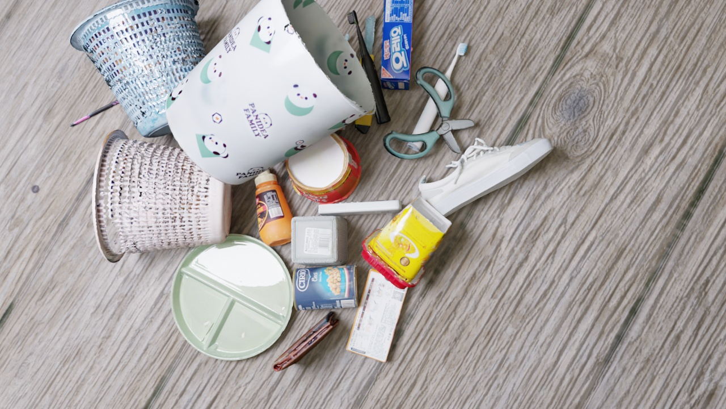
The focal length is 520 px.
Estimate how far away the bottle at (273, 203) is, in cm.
95.6
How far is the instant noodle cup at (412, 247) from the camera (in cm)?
88.9
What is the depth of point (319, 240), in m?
0.869
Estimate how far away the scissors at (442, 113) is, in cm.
94.2
